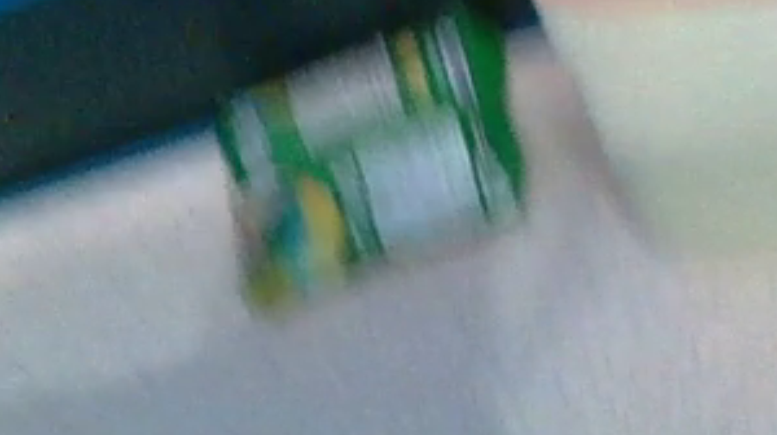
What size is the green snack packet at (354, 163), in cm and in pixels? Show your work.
Actual span ≈ 15.9 cm
Endpoints: (236, 208), (505, 107)
Span in pixels = √((505 − 236)² + (208 − 107)²) = 287 px
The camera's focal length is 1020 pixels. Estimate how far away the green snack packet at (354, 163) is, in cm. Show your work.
Depth = focal length × actual span ÷ span in pixels = 1020 × 15.9 ÷ 287 = 56.5 cm
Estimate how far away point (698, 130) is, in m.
0.373
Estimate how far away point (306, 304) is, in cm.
55.1
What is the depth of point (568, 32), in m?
0.342
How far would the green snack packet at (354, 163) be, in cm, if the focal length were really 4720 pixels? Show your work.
Depth = focal length × actual span ÷ span in pixels = 4720 × 15.9 ÷ 287 = 261.5 cm
